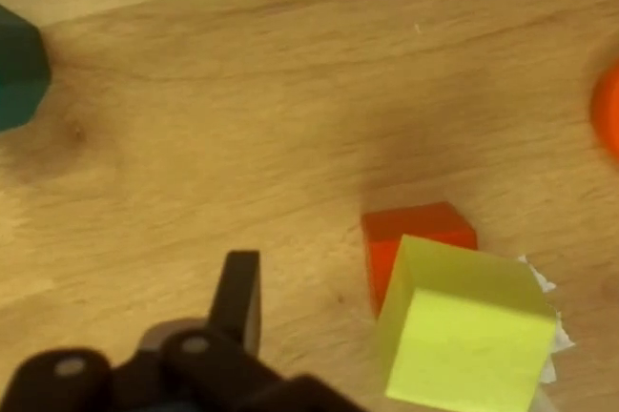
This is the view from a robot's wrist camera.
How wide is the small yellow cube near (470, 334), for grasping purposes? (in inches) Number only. 1.6
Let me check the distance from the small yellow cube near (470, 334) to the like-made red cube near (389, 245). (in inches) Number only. 1.5
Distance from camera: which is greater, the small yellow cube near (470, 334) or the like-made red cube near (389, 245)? like-made red cube
